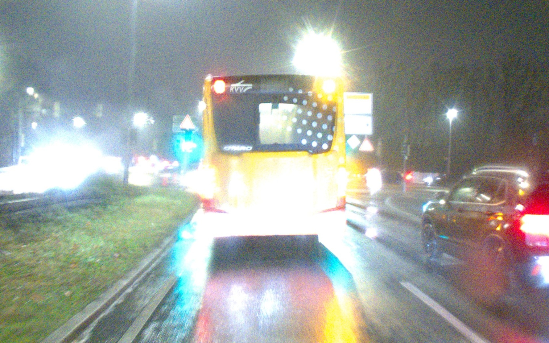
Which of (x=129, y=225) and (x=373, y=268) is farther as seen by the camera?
(x=129, y=225)

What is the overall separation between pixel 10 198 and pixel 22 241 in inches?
33.5

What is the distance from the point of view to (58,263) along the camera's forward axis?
22.0 ft

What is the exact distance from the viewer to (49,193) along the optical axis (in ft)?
31.1

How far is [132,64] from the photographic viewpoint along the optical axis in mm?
17871

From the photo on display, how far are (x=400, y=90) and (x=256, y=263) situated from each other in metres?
24.6

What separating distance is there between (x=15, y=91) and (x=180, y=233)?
148 feet

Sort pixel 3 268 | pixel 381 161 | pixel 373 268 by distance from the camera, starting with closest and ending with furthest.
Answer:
pixel 3 268
pixel 373 268
pixel 381 161

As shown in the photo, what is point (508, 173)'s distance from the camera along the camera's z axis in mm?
6519

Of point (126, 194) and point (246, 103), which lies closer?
point (246, 103)

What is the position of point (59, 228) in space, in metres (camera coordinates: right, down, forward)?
(-3.91, 0.98, 9.03)

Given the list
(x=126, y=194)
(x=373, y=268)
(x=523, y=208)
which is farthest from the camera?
(x=126, y=194)

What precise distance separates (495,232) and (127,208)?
35.3 feet

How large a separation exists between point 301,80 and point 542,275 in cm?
445

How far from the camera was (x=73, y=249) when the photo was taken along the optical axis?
25.6 feet

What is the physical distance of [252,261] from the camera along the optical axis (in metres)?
8.15

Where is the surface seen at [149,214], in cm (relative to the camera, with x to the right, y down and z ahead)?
(-336, 111, 1336)

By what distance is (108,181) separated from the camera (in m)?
13.7

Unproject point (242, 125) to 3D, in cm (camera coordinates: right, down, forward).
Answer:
(-51, -71, 809)

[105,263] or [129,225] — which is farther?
[129,225]

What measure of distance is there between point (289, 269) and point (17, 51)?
159 feet

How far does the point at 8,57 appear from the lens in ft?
154

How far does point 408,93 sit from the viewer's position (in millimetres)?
30131
